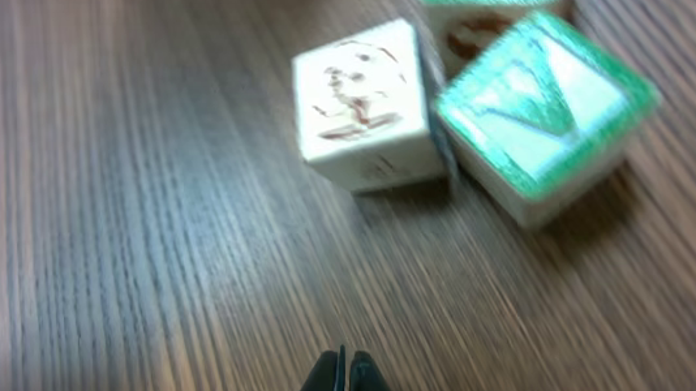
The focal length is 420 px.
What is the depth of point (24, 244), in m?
0.18
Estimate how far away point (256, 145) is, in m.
0.14
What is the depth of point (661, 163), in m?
0.10
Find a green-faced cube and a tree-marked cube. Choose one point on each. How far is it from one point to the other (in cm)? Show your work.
Green-faced cube: at (542, 107), depth ≈ 8.1 cm
Tree-marked cube: at (366, 132), depth ≈ 9.4 cm
Gap in the image plane ≈ 3.3 cm
Depth gap = 9.4 - 8.1 = 1.3 cm
Straight-line distance = √(gap in the image plane² + depth gap²) = √(3.3² + 1.3²) = 3.5 cm
